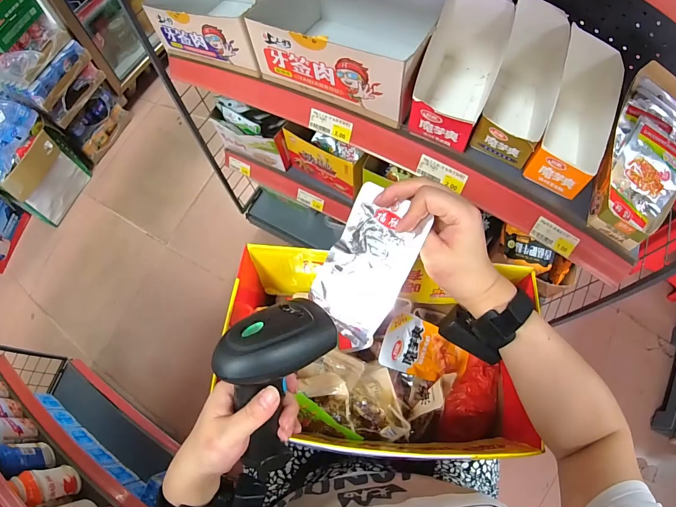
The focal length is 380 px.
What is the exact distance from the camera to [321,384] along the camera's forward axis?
1.196ft

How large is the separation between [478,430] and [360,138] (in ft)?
1.289

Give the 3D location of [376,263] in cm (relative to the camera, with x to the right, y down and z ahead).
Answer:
(3.4, 0.9, 33.4)

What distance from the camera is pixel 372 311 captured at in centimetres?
33.9

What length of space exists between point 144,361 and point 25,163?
827 mm

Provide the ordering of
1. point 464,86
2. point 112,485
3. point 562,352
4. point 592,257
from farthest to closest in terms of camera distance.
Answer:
point 112,485 > point 464,86 > point 592,257 > point 562,352

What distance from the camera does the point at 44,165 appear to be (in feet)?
3.387

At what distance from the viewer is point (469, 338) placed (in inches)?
13.59

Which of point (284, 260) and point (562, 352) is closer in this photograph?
point (562, 352)

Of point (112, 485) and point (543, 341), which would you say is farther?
point (112, 485)

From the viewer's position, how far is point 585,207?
1.244 ft

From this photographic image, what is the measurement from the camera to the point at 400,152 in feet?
1.434

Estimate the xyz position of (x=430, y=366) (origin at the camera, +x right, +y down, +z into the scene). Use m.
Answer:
(0.118, 0.142, 0.453)

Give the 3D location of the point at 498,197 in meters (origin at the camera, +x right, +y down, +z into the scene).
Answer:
(0.189, -0.065, 0.409)

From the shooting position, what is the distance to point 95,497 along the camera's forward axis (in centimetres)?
50.4

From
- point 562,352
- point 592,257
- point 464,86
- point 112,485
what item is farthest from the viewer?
point 112,485

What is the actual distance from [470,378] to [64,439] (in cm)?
79.5

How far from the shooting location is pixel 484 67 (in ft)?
1.472

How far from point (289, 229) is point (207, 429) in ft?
2.488

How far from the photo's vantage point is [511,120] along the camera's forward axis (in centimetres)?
42.5

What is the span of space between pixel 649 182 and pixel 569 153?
0.389 feet

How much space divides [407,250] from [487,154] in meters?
0.184
